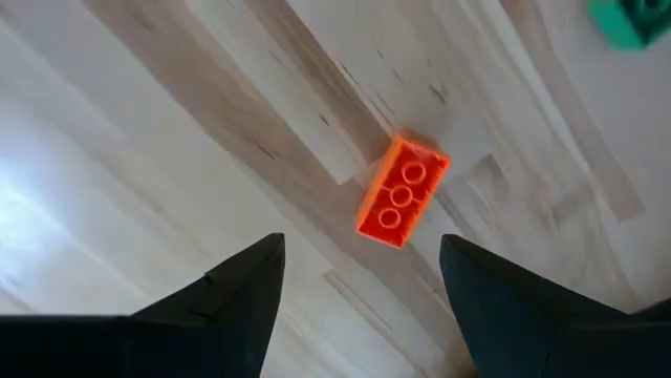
forward reach from the jaw tips to the red block: 10.0 cm.
the red block left/right of gripper: Right.
